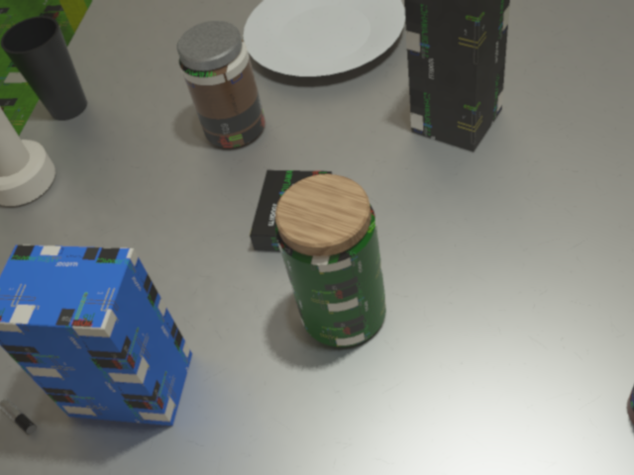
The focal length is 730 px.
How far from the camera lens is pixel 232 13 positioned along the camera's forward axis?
1.009 metres

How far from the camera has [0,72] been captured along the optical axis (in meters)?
2.193

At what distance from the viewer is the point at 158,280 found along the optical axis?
73.9 centimetres

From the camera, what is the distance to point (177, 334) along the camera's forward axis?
0.642 m

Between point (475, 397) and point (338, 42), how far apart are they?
50.6cm

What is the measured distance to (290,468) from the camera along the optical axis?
0.599 m

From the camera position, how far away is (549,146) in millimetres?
775

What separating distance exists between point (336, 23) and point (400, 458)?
58.5 cm

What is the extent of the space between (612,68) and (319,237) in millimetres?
477

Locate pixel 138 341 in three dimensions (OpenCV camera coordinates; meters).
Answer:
(-0.138, 0.081, 0.563)

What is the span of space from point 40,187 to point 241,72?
10.64 inches

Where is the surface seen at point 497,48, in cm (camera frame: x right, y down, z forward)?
(17.9, -18.7, 72.8)

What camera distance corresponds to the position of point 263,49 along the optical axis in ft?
3.036

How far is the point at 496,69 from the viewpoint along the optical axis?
75.0 centimetres

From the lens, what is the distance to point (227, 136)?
2.694 ft

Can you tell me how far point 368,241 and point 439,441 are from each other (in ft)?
0.578

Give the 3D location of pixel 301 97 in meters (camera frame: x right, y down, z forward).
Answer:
(-0.019, -0.169, 0.880)
